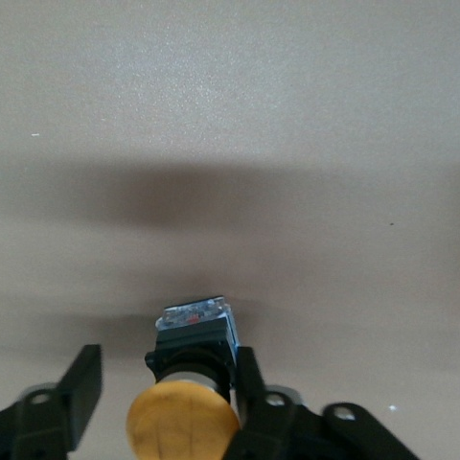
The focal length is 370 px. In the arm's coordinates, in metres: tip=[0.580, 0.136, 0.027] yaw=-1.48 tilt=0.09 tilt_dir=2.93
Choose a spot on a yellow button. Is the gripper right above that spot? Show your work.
Yellow button: pixel (178, 421)
Going straight down, the gripper lands at: (170, 366)
Gap right in the image ≈ 0.007 m
Gap up in the image ≈ 0.006 m (measured parallel to the ground, though from here the point appears below the landing spot)
Image right, in the arm's axes = (cos(yaw), sin(yaw)) = (cos(-1.48), sin(-1.48)) = (0.091, -0.996)
Image up, in the arm's axes = (-sin(yaw), cos(yaw)) = (0.996, 0.091)
Move = gap right × image right + gap up × image up = 0.007 × (0.091, -0.996) + 0.006 × (0.996, 0.091) = (0.007, -0.006) m
Goal = tip + move = (0.580, 0.136) + (0.007, -0.006) = (0.587, 0.130) m
Distance to move = √(0.007² + (-0.006)²) = 0.009 m
Lined up (within 0.02 m)? 0.009 < 0.02, so yes
